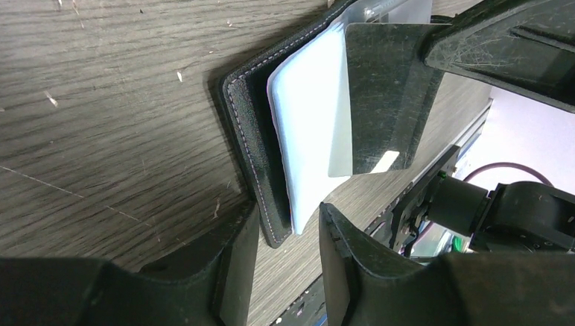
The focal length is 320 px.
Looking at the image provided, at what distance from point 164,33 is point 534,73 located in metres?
0.162

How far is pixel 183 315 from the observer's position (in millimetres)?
53

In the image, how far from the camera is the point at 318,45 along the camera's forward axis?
0.436 feet

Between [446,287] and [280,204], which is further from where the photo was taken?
[280,204]

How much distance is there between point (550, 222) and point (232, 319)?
1.175ft

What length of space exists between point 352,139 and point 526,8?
0.092 meters

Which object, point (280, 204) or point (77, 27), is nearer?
point (77, 27)

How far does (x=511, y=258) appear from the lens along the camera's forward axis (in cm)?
3.4

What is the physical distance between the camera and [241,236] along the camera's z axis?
0.346 feet

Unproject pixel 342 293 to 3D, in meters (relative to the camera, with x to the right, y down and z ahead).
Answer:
(0.013, 0.032, 0.077)

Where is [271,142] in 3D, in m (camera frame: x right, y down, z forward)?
(-0.007, -0.009, 0.137)

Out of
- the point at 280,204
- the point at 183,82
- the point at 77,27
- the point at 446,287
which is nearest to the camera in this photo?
the point at 446,287

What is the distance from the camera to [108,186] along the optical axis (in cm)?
9.5

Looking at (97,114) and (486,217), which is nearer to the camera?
(97,114)

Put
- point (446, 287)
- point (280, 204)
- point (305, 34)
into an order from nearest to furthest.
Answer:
1. point (446, 287)
2. point (305, 34)
3. point (280, 204)

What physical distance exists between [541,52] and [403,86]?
2.35 inches

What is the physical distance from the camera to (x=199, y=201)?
124mm

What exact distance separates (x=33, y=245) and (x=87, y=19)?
60 millimetres

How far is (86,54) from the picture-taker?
0.259ft

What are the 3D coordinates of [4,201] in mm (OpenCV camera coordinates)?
(-67, 9, 76)

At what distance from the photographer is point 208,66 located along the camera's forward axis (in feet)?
0.350

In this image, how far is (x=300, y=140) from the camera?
0.143 metres

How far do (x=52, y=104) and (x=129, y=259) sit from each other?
57 millimetres
